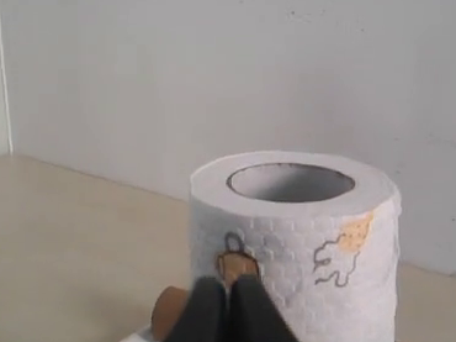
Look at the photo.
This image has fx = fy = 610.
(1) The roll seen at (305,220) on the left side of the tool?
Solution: No.
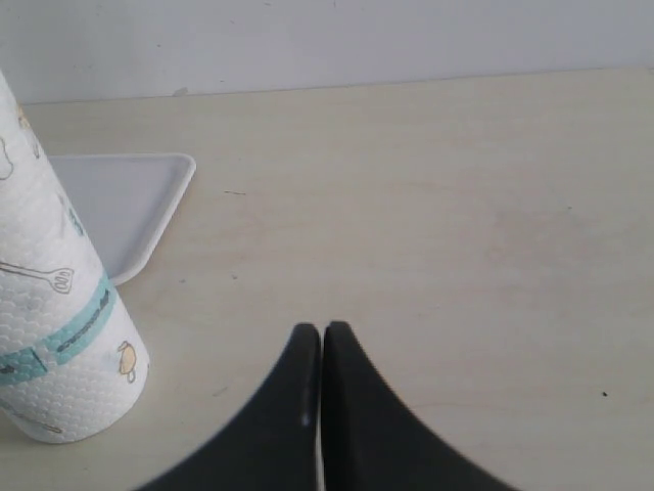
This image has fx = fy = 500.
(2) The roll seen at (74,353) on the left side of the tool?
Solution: Yes.
